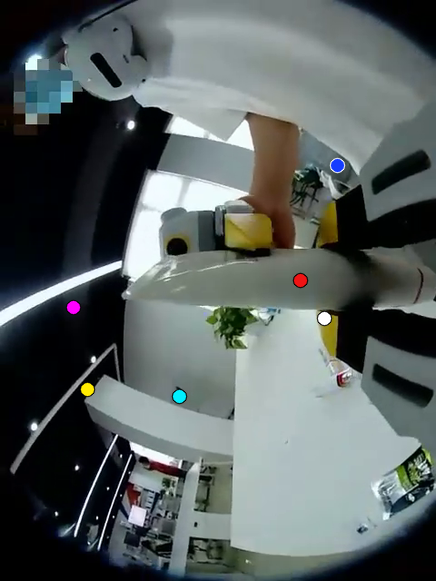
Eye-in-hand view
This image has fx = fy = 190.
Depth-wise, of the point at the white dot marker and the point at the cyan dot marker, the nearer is the point at the white dot marker.
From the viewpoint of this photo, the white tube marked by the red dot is 0.08 m away.
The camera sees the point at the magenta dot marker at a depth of 1.93 m.
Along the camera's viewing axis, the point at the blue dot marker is 1.11 m out.
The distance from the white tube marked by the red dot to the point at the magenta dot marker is 2.85 m.
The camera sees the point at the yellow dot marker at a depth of 2.06 m.
